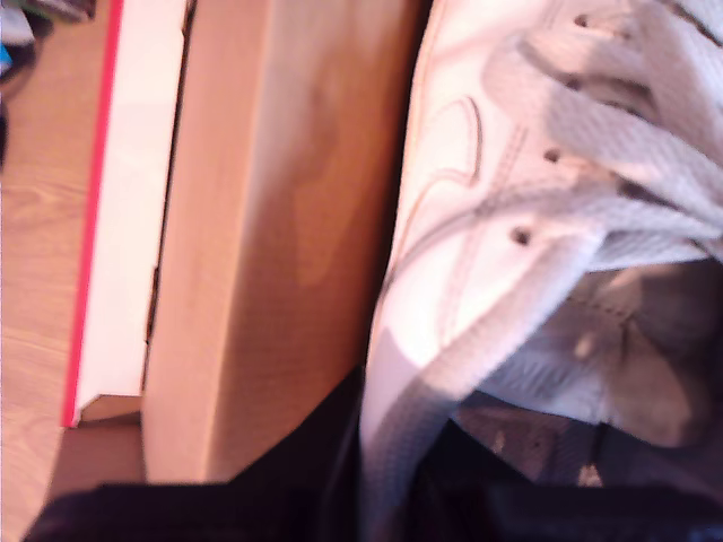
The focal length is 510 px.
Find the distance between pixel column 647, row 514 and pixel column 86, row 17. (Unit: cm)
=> That's roughly 44.0 centimetres.
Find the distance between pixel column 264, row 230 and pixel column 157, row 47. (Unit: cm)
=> That's roughly 21.0 centimetres.
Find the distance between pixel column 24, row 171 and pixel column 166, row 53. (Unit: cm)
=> That's roughly 21.4 centimetres.
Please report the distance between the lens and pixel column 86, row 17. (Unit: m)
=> The camera is 0.367 metres from pixel column 86, row 17.
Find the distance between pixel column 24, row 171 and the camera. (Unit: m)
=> Roughly 0.424 metres from the viewpoint.
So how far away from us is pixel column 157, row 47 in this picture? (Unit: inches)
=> The camera is 11.6 inches from pixel column 157, row 47.
